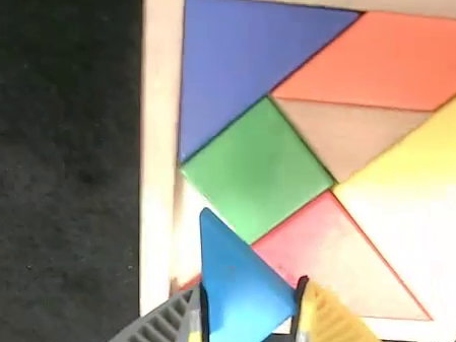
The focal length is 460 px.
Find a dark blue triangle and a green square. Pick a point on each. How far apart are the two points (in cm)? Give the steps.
Dark blue triangle: pixel (237, 61), depth ~ 13.2 cm
Green square: pixel (257, 172), depth ~ 14.6 cm
Gap in the image plane ~ 3.0 cm
Depth gap = 14.6 - 13.2 = 1.4 cm
Total distance = sqrt(gap in the image plane**2 + depth gap**2) = sqrt(3.0**2 + 1.4**2) = 3.3 cm
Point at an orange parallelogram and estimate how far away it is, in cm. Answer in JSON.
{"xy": [404, 61], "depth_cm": 13.4}
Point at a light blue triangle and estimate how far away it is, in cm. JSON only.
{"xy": [240, 305], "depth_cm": 12.4}
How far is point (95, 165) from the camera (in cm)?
15.3
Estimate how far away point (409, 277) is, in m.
0.164
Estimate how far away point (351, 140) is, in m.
0.143
